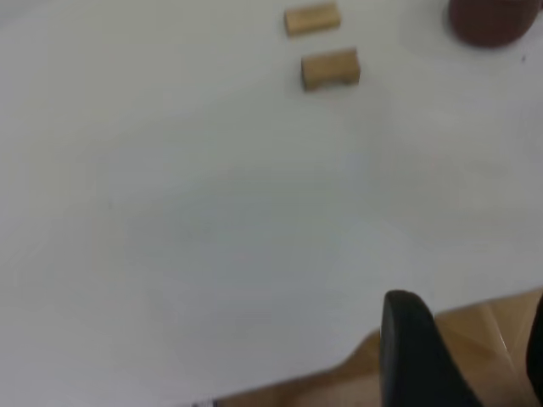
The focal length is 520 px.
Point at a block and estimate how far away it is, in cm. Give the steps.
Location: (317, 17)
Edge pixels: (285, 24), (340, 12)
Size in the image = sqrt((340 - 285)**2 + (24 - 12)**2) = 56 px
Real size ~ 6.4 cm
Distance from the camera = focal length * real size / size in the image = 520 * 6.4 / 56 = 59.4 cm
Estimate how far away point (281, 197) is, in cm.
53.6
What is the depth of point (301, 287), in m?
0.501
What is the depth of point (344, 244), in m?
0.514
